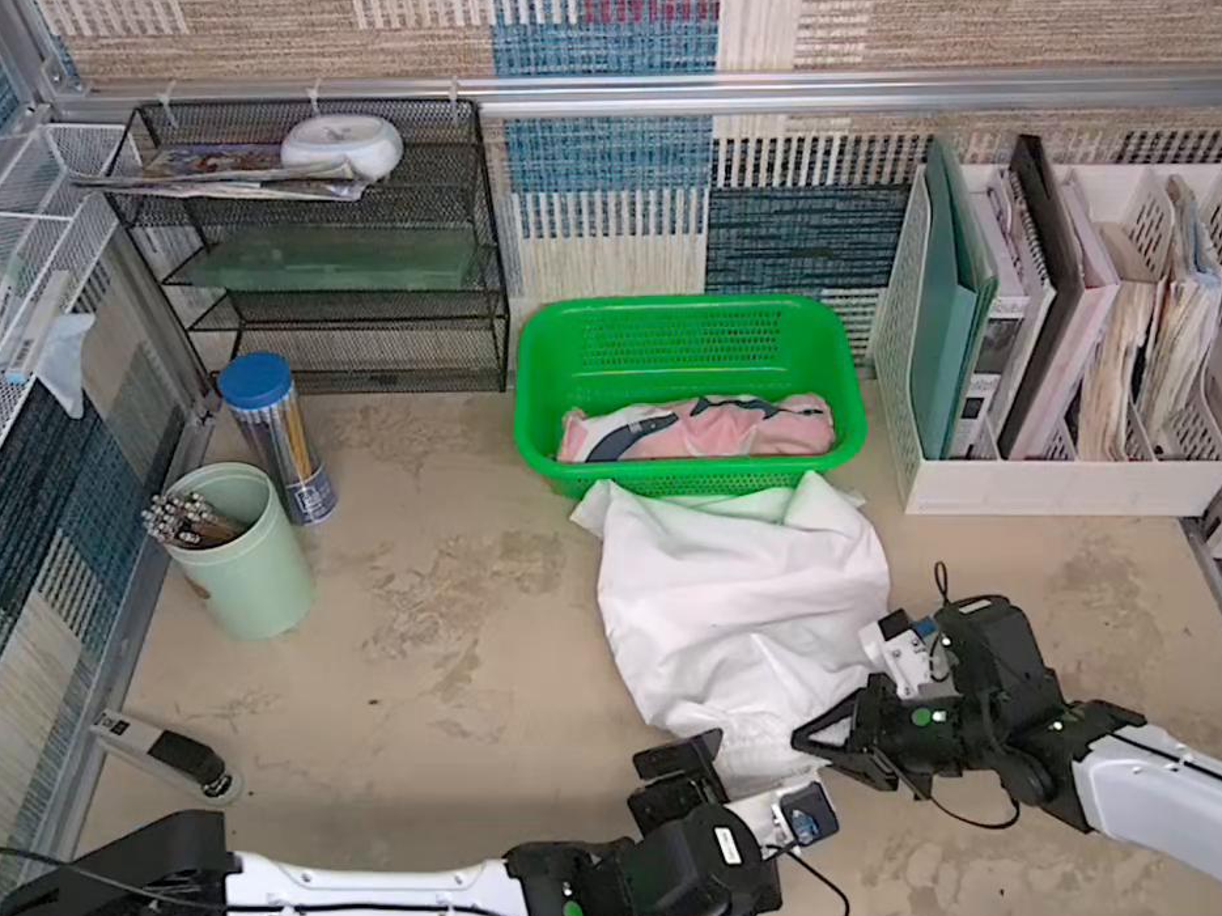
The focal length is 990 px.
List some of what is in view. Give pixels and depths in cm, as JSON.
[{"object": "pink shark print shorts", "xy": [718, 424], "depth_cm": 107.2}, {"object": "white plastic file organizer", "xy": [1110, 389], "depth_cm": 101.1}, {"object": "green plastic basket", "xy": [711, 394], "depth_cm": 109.8}, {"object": "black handheld tool", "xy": [196, 760], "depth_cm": 87.2}, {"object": "blue lid cylindrical can", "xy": [257, 387], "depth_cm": 94.1}, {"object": "green folder", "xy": [954, 302], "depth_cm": 87.8}]
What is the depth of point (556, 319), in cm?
116.9
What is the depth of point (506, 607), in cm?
102.8
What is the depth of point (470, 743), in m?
0.935
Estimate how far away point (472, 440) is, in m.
1.170
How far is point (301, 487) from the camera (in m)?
1.065
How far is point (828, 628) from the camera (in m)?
0.933
